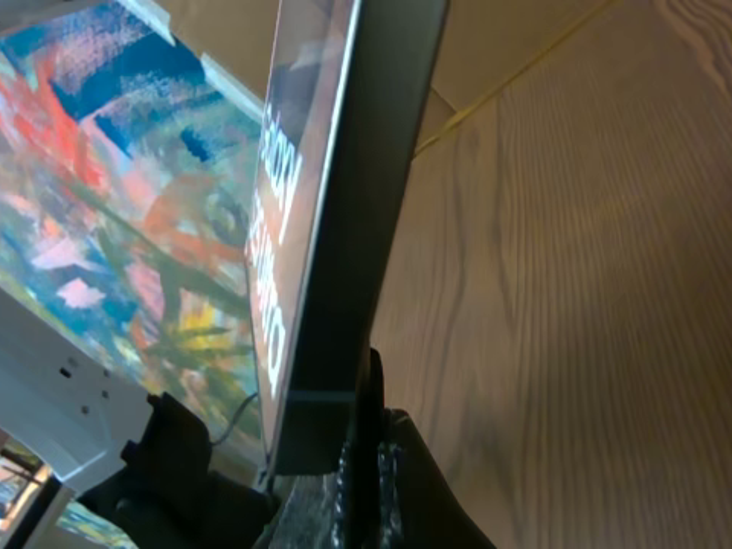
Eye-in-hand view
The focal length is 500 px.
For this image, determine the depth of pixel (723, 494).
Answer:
About 21.0 centimetres
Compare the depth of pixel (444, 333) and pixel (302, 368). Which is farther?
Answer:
Pixel (444, 333)
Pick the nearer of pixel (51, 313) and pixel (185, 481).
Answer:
Pixel (185, 481)
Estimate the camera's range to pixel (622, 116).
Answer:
About 43.0 centimetres
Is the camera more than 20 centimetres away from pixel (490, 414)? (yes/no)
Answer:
Yes
